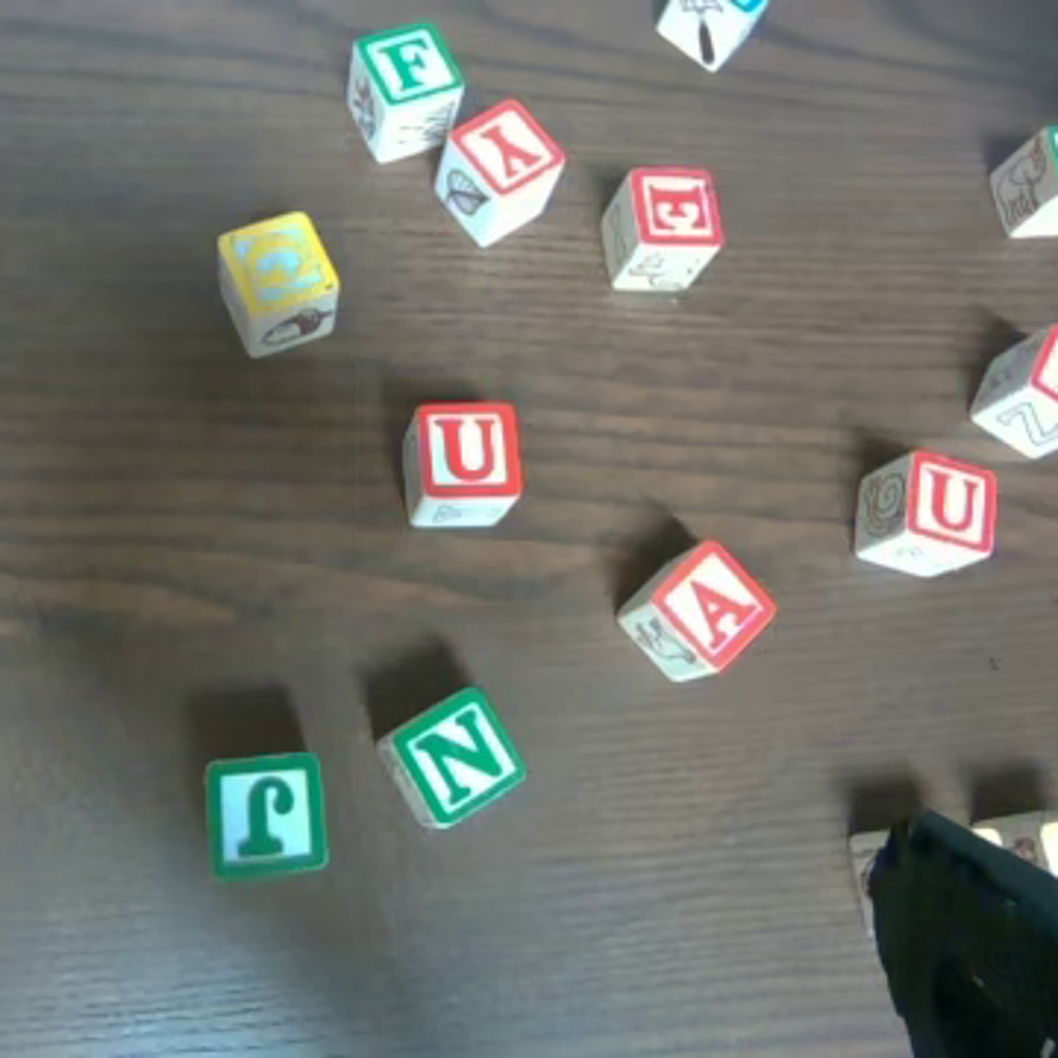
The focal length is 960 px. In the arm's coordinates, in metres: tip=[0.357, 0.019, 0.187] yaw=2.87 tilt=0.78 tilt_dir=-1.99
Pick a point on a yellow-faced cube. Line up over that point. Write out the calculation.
Yellow-faced cube: at (277, 265)
Going straight down, the gripper lands at: (299, 852)
Error right in the picture: about -0.014 m
Error up in the picture: about 0.172 m
Picture right, in the arm's axes = (cos(yaw), sin(yaw)) = (cos(2.87), sin(2.87)) = (-0.963, 0.268)
Picture up, in the arm's axes = (-sin(yaw), cos(yaw)) = (-0.268, -0.963)
Move = error right * picture right + error up * picture up = -0.014 * (-0.963, 0.268) + 0.172 * (-0.268, -0.963) = (-0.033, -0.169) m
New position = tip + move = (0.357, 0.019) + (-0.033, -0.169) = (0.324, -0.150) m
Length of the move = sqrt((-0.033)^2 + (-0.169)^2) = 0.172 m
Lined up already (within 0.02 m)? 0.172 >= 0.02, so no
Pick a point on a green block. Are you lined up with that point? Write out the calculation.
Green block: at (263, 789)
Going straight down, the gripper lands at: (299, 852)
Error right in the picture: about -0.010 m
Error up in the picture: about 0.016 m
Picture right, in the arm's axes = (cos(yaw), sin(yaw)) = (cos(2.87), sin(2.87)) = (-0.963, 0.268)
Picture up, in the arm's axes = (-sin(yaw), cos(yaw)) = (-0.268, -0.963)
Move = error right * picture right + error up * picture up = -0.010 * (-0.963, 0.268) + 0.016 * (-0.268, -0.963) = (0.005, -0.018) m
New position = tip + move = (0.357, 0.019) + (0.005, -0.018) = (0.362, 0.001) m
Length of the move = sqrt(0.005^2 + (-0.018)^2) = 0.019 m
Lined up (within 0.02 m)? 0.019 < 0.02, so yes
